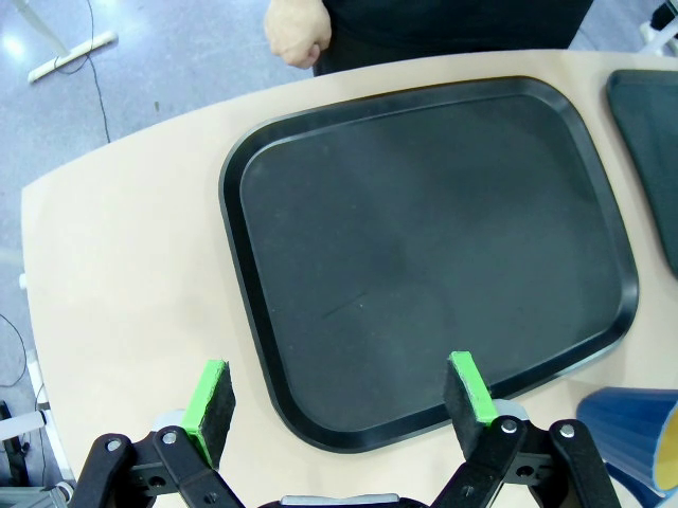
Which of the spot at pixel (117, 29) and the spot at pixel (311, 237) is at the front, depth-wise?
The spot at pixel (311, 237).
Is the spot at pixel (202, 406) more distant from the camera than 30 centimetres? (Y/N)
N.
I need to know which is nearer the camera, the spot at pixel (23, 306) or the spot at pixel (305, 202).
The spot at pixel (305, 202).
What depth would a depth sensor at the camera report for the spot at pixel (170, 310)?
28 centimetres.
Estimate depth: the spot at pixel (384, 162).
30 centimetres.
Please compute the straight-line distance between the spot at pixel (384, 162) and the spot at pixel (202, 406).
24 centimetres.
